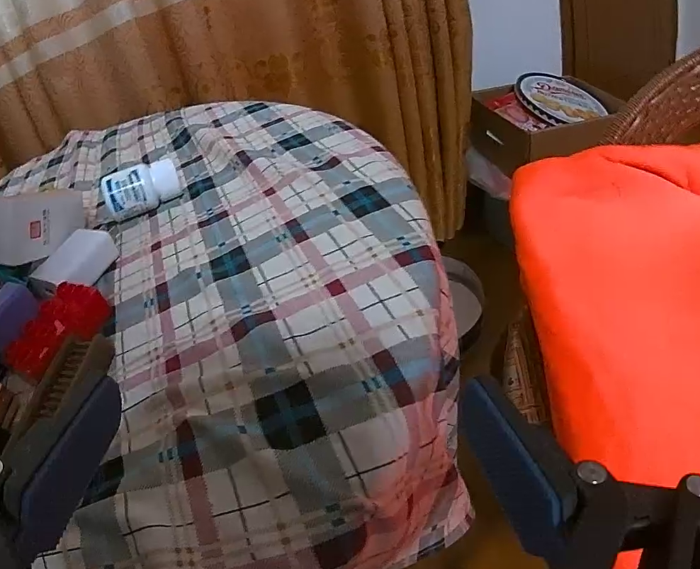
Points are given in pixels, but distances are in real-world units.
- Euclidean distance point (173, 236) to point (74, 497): 21 cm
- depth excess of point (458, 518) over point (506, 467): 11 cm
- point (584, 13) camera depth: 97 cm
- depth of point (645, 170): 40 cm
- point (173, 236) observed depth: 26 cm
